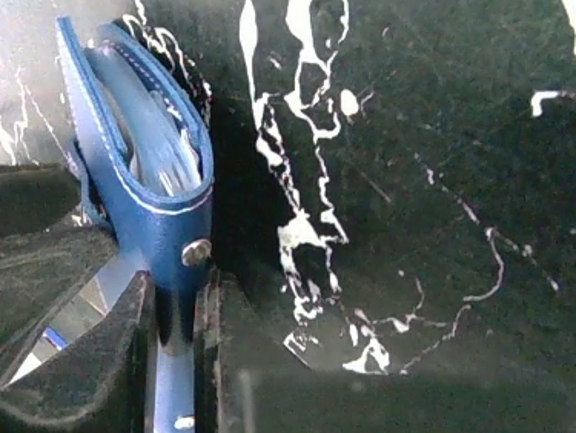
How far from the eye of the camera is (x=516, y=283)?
111 mm

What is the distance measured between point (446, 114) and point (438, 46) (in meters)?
0.011

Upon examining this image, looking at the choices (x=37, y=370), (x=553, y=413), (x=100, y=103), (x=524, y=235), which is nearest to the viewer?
(x=553, y=413)

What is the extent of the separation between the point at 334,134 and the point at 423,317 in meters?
0.043

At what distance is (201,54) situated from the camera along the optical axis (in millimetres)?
137

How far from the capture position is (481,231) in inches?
4.35

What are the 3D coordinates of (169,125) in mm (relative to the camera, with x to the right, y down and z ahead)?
(-25, -19, 126)

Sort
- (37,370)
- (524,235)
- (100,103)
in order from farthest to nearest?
(100,103), (524,235), (37,370)

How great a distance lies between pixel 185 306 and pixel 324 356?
0.159 ft

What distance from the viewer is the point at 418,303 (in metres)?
0.129

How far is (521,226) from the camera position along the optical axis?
10.5 cm

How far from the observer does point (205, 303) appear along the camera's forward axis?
0.118 metres

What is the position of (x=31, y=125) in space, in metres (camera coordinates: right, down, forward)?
(-0.100, -0.036, 0.225)

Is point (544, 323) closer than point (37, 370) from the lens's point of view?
No

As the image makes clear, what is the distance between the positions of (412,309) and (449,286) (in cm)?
1.3

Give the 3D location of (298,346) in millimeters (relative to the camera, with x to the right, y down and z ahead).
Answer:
(3, 36, 169)

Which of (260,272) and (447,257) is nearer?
(447,257)

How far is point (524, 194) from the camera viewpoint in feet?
0.333

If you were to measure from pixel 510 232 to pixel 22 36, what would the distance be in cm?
16.8

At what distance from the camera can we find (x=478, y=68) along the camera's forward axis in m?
0.096

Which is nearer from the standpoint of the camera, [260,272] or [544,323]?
[544,323]

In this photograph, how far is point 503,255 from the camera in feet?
0.360
